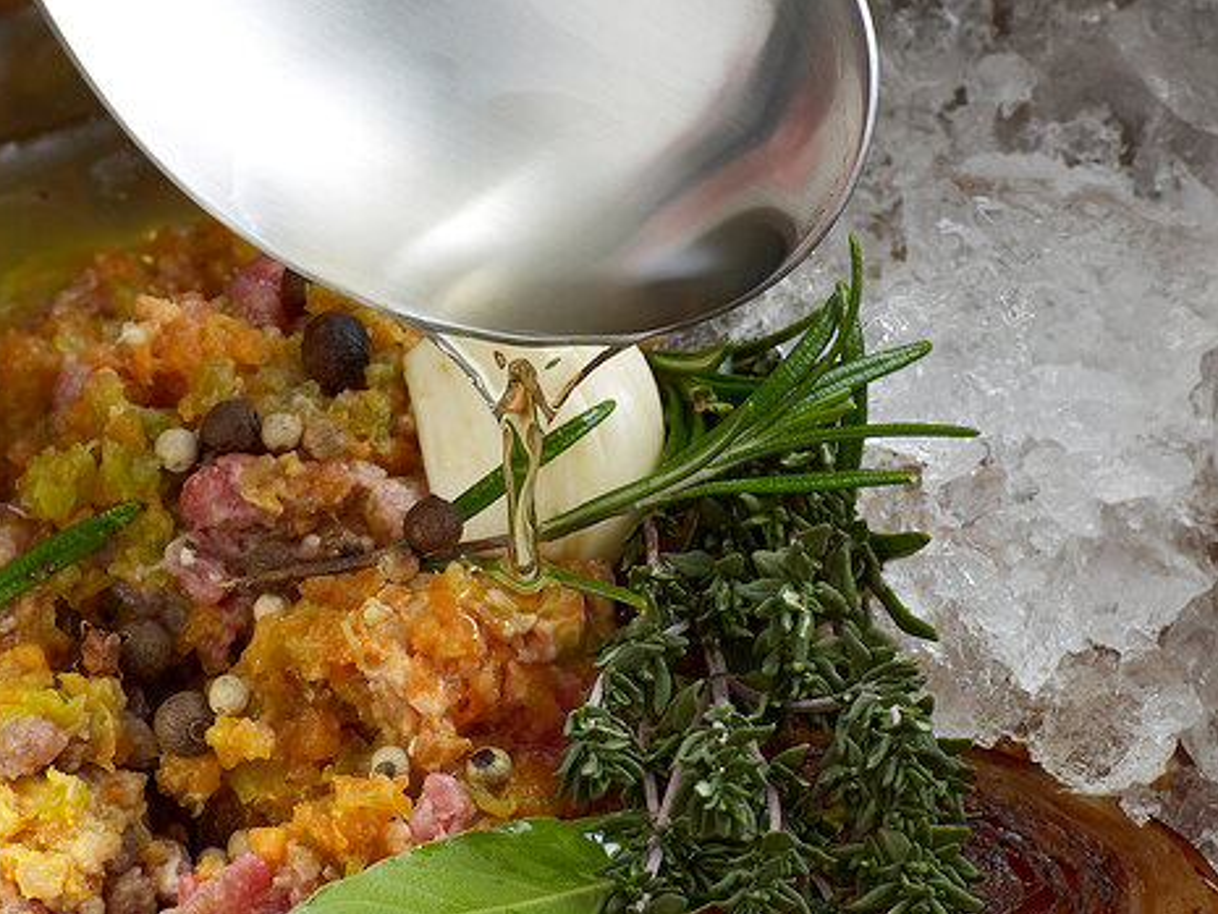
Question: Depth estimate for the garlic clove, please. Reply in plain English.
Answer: Somewhere near 450 millimetres.

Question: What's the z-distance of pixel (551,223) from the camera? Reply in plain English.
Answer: Somewhere near 436 millimetres.

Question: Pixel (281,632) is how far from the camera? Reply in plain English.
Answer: Looks like 443 millimetres.

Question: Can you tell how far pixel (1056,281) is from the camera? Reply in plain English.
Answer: That's 506 millimetres.

